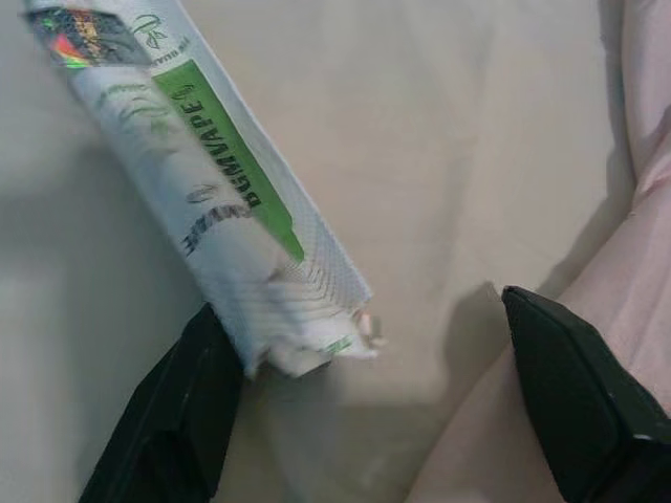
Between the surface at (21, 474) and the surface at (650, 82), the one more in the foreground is the surface at (21, 474).
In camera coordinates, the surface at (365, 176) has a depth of 12cm.
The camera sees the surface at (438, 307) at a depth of 11cm.
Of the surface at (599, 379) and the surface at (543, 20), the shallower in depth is the surface at (599, 379).
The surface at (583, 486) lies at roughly 7cm from the camera.
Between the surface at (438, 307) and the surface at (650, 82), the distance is 12cm.
